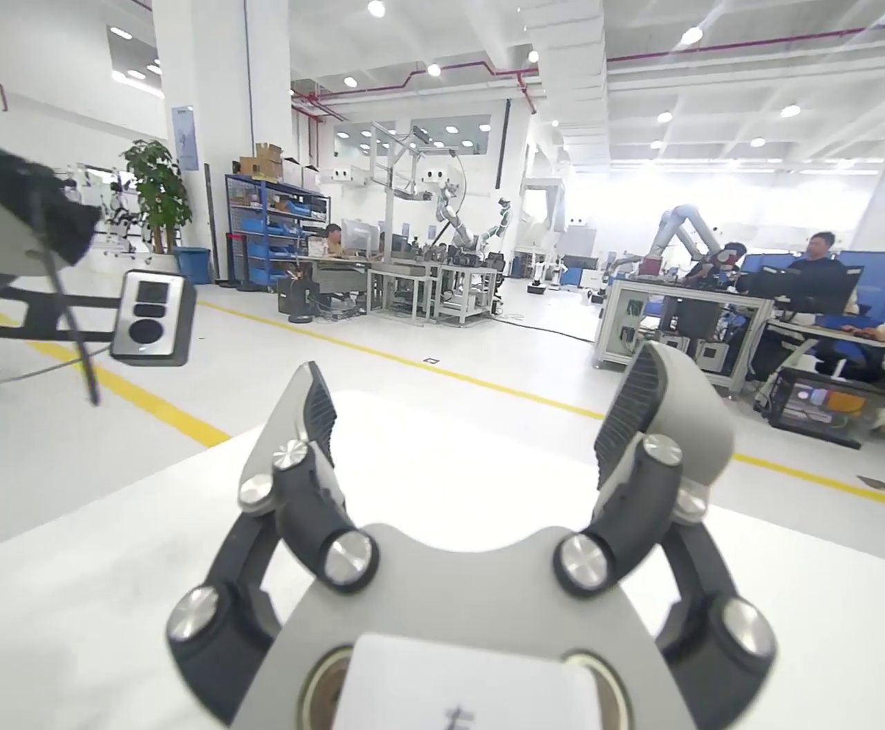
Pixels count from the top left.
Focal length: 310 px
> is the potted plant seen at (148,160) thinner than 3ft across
Yes
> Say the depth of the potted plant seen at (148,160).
13ft
